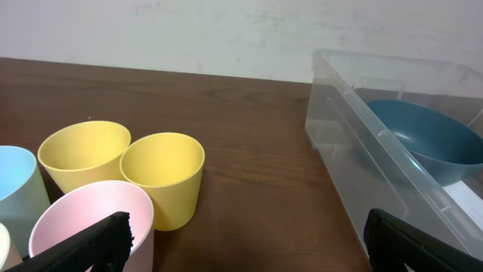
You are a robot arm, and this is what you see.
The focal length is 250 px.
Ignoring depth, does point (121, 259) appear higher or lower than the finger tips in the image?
lower
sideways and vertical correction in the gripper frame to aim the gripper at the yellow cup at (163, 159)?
left by 0.089 m and down by 0.071 m
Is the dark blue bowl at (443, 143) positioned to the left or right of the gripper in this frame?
right
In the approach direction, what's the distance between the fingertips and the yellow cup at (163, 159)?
0.164 m
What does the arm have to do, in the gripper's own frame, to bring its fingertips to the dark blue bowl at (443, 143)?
right by 0.314 m, down by 0.106 m and forward by 0.267 m
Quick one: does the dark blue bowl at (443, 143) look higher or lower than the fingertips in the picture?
higher
